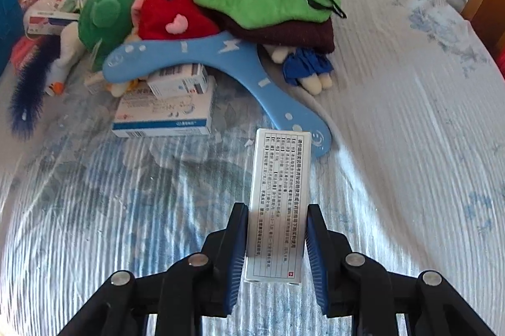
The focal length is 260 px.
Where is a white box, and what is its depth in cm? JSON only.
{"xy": [278, 202], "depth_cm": 11.1}
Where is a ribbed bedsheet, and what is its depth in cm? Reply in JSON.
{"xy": [400, 114], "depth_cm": 29.3}
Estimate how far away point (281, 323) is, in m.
0.198
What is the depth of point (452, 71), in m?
0.332
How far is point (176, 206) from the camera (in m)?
0.246
